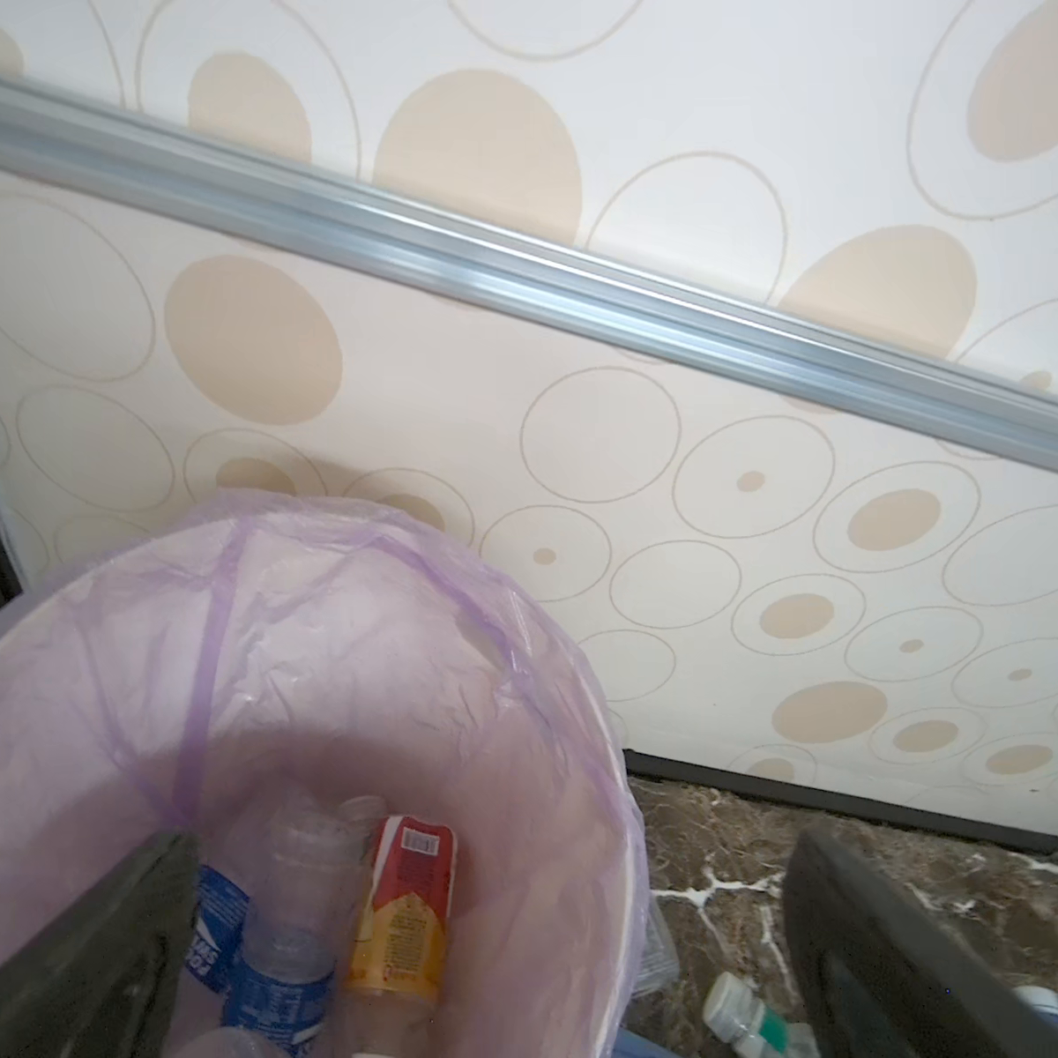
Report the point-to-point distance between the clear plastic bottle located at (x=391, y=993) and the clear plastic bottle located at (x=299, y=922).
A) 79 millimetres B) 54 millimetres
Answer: A
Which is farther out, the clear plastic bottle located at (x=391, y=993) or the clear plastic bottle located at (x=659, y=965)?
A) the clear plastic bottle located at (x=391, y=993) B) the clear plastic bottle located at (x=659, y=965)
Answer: B
